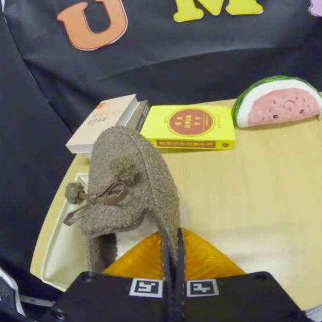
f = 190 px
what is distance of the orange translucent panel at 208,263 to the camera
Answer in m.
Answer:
about 0.087 m
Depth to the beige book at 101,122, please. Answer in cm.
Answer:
about 56.1 cm
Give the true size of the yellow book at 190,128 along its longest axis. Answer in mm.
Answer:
about 258 mm
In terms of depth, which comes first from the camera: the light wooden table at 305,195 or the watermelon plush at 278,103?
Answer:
the light wooden table
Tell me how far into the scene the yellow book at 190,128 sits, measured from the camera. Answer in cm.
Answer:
about 52.0 cm
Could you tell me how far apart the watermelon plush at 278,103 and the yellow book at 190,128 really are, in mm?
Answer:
about 267 mm
